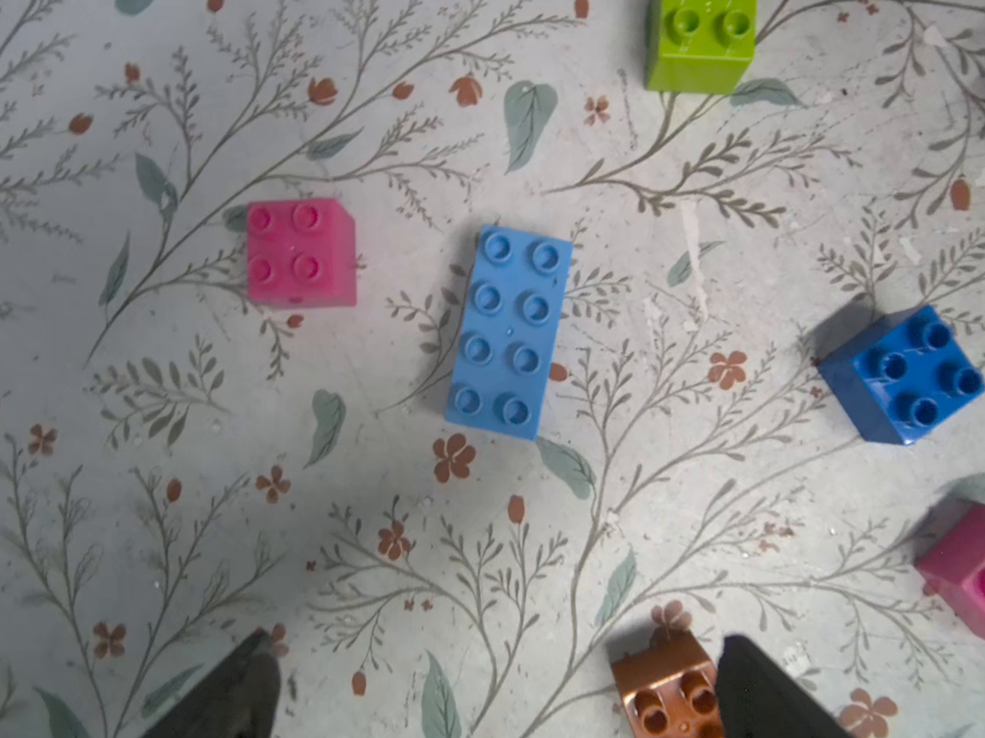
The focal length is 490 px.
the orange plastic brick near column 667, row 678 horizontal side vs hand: right
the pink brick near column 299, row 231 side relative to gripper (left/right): left
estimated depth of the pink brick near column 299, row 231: 16.2 centimeters
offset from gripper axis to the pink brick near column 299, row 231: left 6.8 centimeters / up 5.7 centimeters
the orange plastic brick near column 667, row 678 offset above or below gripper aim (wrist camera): down 6.1 centimeters
